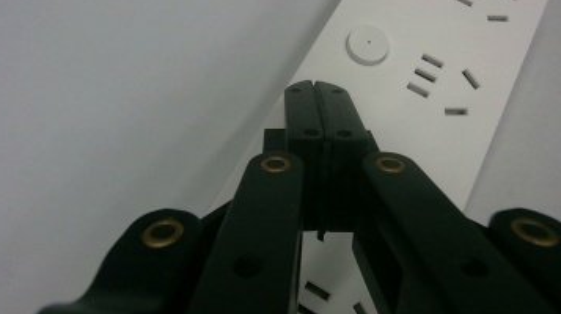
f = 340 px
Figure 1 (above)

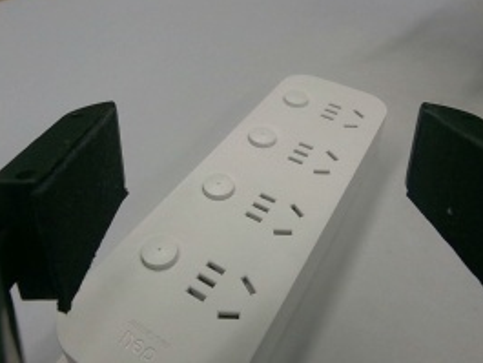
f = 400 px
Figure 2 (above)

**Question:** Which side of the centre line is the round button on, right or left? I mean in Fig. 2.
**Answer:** Left.

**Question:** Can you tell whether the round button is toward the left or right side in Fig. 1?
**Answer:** Right.

